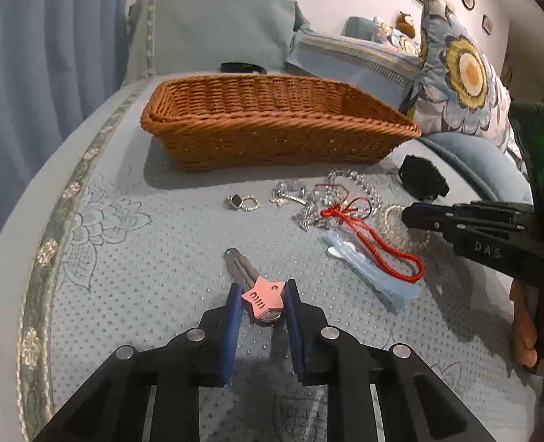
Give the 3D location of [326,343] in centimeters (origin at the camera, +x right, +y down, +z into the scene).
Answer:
(1.8, 4.0, 6.9)

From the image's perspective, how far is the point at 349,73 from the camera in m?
0.634

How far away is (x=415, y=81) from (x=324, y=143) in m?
0.445

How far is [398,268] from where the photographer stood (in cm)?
15.5

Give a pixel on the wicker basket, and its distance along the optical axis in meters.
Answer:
(272, 138), 0.194 meters

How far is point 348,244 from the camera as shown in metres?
0.163

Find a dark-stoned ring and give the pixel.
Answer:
[234,201]

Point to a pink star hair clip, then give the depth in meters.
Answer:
(263, 298), 0.117 meters

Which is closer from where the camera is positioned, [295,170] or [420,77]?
[295,170]

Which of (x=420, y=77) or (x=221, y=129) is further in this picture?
(x=420, y=77)

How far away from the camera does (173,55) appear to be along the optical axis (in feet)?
2.578

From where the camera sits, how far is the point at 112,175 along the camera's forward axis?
205mm

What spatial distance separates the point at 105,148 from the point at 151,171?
124mm

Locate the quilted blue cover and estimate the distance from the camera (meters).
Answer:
(141, 268), 0.133 meters

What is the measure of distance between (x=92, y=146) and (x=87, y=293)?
0.255m

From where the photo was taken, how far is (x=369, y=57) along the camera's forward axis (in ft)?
1.811

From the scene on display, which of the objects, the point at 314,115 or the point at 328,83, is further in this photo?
the point at 328,83

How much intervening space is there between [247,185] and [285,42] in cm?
110.1

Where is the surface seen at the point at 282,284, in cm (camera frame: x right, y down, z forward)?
(0.6, 3.4, 12.4)

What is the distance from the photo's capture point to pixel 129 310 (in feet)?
0.366

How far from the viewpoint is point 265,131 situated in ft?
0.580
